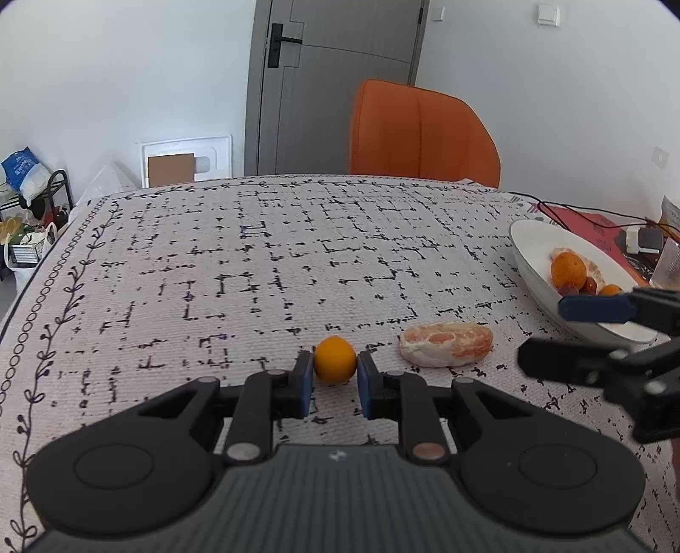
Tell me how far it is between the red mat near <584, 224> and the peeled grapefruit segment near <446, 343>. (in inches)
23.9

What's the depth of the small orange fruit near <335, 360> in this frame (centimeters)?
14.6

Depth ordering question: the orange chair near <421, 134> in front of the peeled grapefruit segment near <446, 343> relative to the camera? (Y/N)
N

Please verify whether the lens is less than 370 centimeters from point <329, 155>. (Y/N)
Y

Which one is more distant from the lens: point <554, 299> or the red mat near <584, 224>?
red mat near <584, 224>

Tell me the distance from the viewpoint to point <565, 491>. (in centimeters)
3.9

